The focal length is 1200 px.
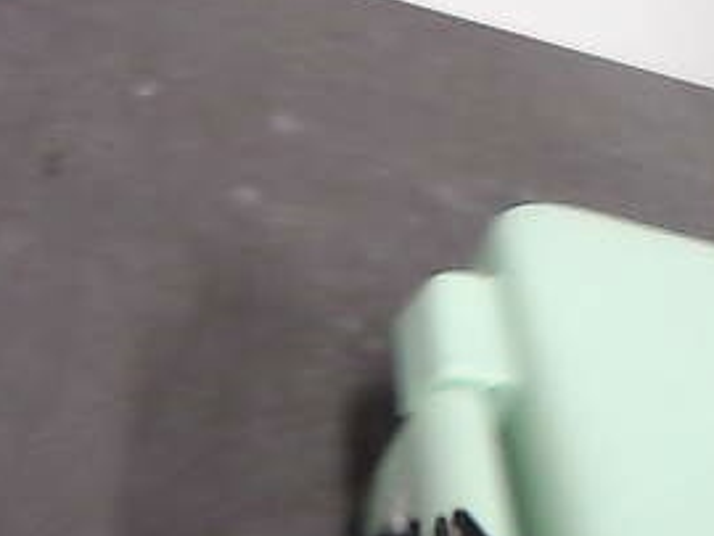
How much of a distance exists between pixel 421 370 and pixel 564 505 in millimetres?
62

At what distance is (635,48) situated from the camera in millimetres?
760

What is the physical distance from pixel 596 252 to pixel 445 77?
0.32 meters

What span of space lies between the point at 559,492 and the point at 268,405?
0.462 ft

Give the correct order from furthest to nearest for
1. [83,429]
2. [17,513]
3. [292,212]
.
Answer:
[292,212] > [83,429] > [17,513]

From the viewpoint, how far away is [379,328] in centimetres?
44.5

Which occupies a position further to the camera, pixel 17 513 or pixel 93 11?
pixel 93 11

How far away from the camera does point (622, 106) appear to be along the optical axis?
699 millimetres

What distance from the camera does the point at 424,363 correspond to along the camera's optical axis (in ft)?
1.04

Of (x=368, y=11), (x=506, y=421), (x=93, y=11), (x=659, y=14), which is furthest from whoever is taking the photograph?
(x=659, y=14)

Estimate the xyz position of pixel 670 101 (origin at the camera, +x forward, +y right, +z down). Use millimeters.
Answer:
(733, 194, -103)

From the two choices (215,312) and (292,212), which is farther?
(292,212)

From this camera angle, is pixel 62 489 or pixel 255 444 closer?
pixel 62 489

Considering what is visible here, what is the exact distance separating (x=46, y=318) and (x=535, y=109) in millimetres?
344

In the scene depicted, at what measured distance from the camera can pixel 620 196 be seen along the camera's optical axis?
599mm

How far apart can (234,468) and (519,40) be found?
1.472 feet

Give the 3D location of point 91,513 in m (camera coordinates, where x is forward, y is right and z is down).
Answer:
(0.335, -0.072, 0.067)

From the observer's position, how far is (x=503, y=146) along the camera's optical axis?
0.60 meters

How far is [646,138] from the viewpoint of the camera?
2.206ft

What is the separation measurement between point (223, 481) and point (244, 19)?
0.34 metres

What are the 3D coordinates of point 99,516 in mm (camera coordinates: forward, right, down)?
(335, -70, 68)

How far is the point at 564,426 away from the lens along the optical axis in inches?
11.35

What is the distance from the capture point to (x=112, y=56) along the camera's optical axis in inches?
21.82
